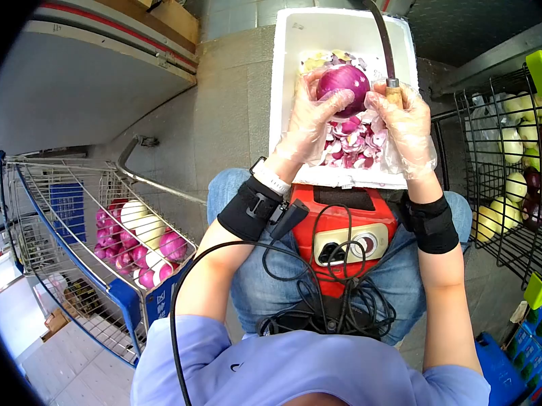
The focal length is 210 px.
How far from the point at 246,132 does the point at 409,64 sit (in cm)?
72.1

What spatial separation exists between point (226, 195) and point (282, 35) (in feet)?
1.796

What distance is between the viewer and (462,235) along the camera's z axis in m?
0.250

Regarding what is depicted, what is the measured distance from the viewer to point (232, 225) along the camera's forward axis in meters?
0.307

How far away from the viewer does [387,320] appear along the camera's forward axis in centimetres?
26.8

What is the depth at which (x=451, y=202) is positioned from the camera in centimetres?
26.7

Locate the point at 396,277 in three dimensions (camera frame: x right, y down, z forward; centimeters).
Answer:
(23.7, 14.7, 32.7)

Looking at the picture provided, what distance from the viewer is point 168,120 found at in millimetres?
1010

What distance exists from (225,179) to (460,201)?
1.431 ft

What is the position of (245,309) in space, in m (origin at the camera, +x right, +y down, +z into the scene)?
(-0.058, 0.227, 0.402)

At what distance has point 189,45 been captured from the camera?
2.726 ft

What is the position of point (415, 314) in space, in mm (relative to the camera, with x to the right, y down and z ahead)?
(290, 235, 302)

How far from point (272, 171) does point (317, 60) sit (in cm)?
75.2

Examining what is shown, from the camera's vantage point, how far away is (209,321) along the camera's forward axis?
22.8 centimetres

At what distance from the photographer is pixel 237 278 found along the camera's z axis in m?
0.382

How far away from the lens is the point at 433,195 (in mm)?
204
